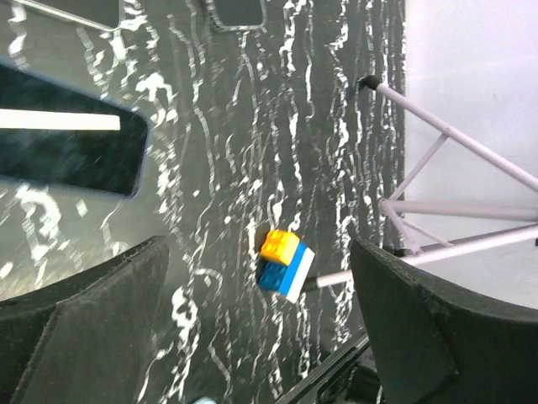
[INFO] gripper tip distance to the phone at pixel x=64, y=136 (inches): 6.6
